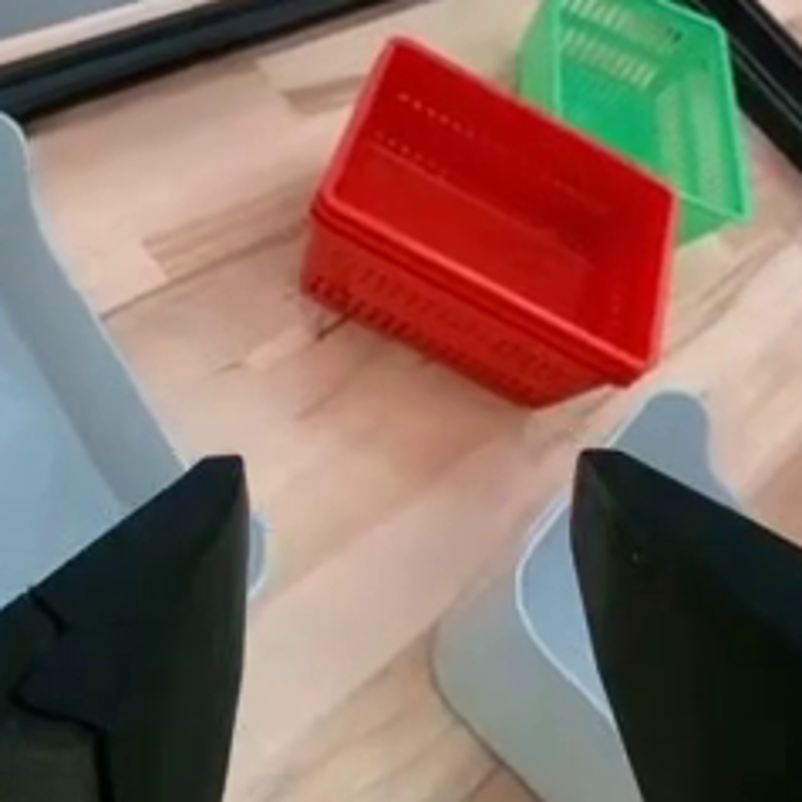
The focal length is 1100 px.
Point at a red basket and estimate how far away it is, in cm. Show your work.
Position in the image: (446, 197)
Edges: (337, 156), (658, 320)
Size in pixels = √((658 − 337)² + (320 − 156)²) = 360 px
Physical size ≈ 16.6 cm
Distance = focal length × physical size / size in pixels = 1100 × 16.6 / 360 = 50.7 cm
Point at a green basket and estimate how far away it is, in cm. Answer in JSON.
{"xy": [625, 69], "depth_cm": 64.1}
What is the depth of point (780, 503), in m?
0.536
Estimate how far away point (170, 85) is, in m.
0.518
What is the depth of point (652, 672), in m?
0.087
